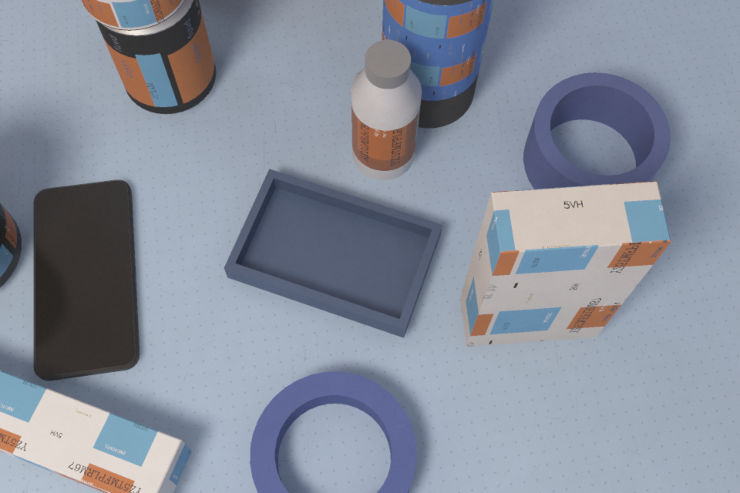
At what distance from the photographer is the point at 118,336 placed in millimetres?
627

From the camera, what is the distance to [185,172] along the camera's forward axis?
0.689 meters

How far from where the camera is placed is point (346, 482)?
59.6cm

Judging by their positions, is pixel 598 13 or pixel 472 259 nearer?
pixel 472 259

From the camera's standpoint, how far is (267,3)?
0.754m

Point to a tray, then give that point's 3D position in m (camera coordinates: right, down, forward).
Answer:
[334,252], at (-0.026, 0.004, 0.660)

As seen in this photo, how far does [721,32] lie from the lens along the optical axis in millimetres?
746

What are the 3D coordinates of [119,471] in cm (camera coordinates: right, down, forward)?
(-15.7, 14.1, 56.0)

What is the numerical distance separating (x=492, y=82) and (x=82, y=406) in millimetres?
399

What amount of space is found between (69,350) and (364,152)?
25.2 cm

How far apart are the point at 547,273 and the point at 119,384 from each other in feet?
1.009

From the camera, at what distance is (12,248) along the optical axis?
639 millimetres

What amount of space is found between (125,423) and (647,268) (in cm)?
33.7

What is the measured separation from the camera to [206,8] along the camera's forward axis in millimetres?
751

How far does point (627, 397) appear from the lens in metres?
0.621

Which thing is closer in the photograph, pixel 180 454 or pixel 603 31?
pixel 180 454

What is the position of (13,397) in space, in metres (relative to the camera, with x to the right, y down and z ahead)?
(-0.231, 0.097, 0.578)

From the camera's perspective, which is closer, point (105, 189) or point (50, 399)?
point (50, 399)
